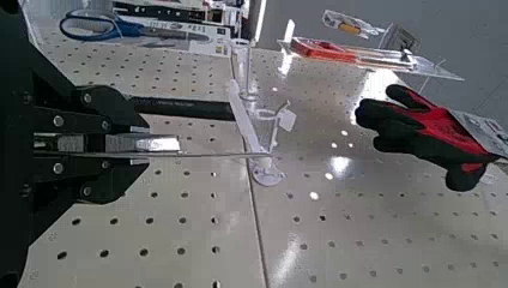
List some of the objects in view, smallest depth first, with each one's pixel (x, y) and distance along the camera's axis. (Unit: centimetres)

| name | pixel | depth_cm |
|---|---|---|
| red and black glove | [422, 129] | 25.4 |
| blue-handled scissors | [78, 24] | 31.1 |
| clear plastic package | [316, 49] | 37.1 |
| red packaged tool | [304, 47] | 37.8 |
| clear plastic package | [332, 19] | 52.2 |

